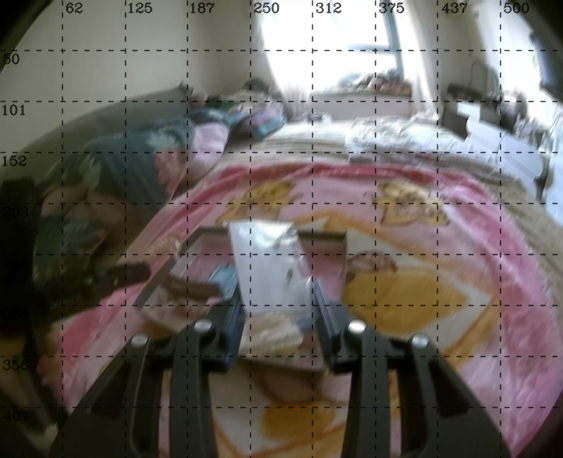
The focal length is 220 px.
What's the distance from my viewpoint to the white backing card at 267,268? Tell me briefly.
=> It's about 0.112 m away.
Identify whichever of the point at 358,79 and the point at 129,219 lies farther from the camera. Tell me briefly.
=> The point at 358,79 lies farther out.
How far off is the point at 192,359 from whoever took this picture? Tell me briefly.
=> Maybe 0.056 m.
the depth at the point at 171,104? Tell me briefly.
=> About 1.520 m.
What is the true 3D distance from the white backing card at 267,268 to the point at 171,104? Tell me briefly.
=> Estimated: 2.065 m.
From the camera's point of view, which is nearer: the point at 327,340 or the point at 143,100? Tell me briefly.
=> The point at 327,340 is nearer.
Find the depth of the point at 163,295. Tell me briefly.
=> 0.287 m, roughly.
